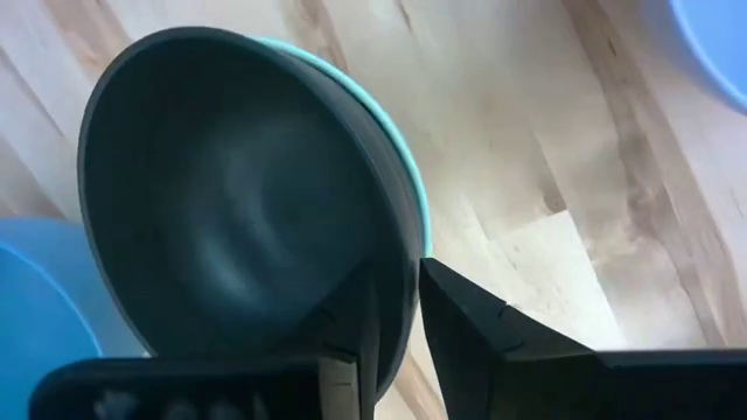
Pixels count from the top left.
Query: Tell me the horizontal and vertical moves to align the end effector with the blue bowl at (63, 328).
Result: 23.7 cm left; 12.3 cm down
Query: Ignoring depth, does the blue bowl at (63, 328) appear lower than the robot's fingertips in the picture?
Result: yes
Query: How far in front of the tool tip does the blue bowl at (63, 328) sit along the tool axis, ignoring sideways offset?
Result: 13.1 cm
